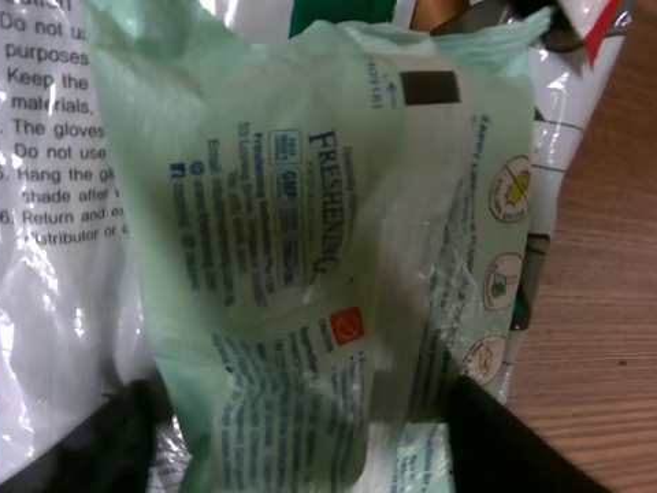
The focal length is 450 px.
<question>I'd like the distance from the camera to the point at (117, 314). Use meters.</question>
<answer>0.081m.</answer>
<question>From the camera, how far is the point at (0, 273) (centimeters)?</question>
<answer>6.8cm.</answer>
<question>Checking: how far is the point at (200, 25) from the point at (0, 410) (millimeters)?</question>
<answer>74mm.</answer>
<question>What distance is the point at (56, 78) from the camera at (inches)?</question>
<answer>2.6in.</answer>
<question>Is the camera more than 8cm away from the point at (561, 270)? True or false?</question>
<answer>True.</answer>
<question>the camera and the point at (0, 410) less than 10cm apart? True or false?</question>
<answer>True.</answer>
